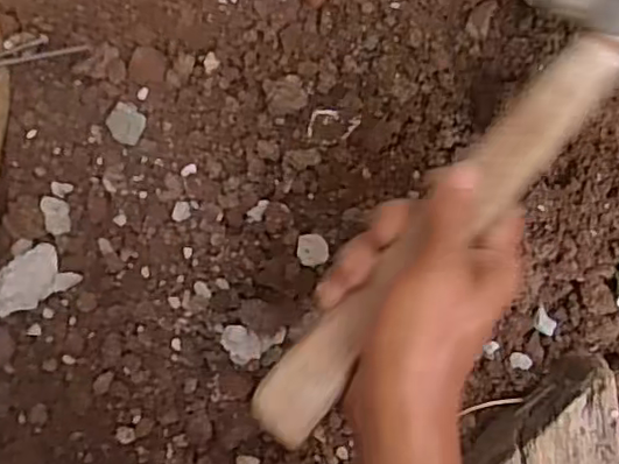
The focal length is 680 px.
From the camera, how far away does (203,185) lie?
1.596ft

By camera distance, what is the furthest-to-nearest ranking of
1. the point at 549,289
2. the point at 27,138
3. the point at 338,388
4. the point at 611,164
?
the point at 27,138, the point at 549,289, the point at 611,164, the point at 338,388

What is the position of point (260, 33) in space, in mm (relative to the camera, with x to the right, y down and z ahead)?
(-33, -145, 505)

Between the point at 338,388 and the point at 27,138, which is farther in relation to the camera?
the point at 27,138

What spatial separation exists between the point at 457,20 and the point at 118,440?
0.368 meters

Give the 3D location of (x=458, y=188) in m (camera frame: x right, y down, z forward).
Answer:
(0.073, -0.021, 0.322)

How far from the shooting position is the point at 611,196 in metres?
0.432

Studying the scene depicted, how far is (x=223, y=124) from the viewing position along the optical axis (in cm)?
50.4

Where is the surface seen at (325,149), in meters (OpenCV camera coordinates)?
(0.013, -0.057, 0.474)

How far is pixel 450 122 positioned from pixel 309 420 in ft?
0.799

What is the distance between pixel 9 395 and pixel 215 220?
179 millimetres

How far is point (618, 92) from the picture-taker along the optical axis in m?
0.438

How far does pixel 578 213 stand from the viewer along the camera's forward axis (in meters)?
0.438

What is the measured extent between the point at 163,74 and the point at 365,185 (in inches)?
7.13

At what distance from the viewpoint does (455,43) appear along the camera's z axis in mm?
455

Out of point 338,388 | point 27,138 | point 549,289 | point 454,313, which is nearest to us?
point 454,313

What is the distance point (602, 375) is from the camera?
1.444 ft

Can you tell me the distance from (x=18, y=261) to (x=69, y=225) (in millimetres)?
41

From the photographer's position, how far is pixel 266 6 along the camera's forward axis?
49.7cm

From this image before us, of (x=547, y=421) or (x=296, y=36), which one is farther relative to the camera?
(x=296, y=36)

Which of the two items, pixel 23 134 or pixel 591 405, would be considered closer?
pixel 591 405

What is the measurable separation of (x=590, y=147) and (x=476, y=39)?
107 millimetres

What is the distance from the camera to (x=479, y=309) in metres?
0.300
